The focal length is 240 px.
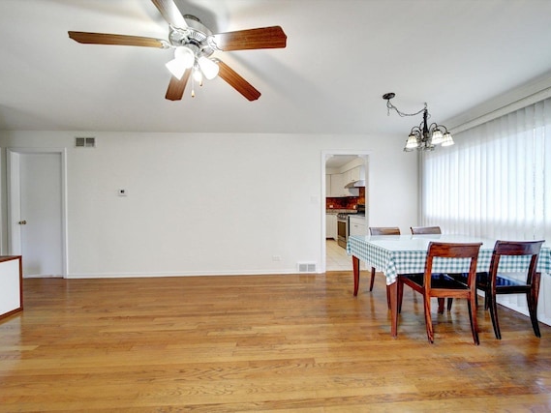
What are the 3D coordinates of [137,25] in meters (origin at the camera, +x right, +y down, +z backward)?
(-0.95, -1.25, -1.72)

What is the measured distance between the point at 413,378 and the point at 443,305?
132cm

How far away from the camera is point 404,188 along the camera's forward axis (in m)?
4.20

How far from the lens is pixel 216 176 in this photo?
4129 mm

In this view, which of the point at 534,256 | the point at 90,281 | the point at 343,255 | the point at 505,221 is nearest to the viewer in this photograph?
the point at 534,256

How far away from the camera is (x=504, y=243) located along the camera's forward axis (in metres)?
1.94

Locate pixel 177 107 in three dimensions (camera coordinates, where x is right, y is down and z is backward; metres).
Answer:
(-1.23, -1.25, -3.12)

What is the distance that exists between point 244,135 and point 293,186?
1.19m

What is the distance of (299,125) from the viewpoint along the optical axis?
3707 mm

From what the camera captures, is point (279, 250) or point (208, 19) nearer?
point (208, 19)

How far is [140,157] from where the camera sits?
13.4 ft

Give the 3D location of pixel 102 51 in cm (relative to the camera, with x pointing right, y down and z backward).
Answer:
(-140, -125, -202)

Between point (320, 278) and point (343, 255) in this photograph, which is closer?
point (320, 278)

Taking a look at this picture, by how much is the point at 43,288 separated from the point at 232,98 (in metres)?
3.78

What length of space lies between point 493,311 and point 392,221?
2.29 meters

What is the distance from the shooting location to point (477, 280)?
2251 mm

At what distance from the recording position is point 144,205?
409cm

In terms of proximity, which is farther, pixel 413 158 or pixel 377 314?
pixel 413 158

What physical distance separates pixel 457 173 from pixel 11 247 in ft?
22.5

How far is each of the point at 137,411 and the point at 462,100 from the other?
407 cm

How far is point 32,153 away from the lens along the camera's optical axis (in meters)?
4.05

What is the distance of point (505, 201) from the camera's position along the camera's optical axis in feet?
8.61

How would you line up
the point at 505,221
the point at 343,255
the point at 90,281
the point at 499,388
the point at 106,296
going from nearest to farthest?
the point at 499,388
the point at 505,221
the point at 106,296
the point at 90,281
the point at 343,255
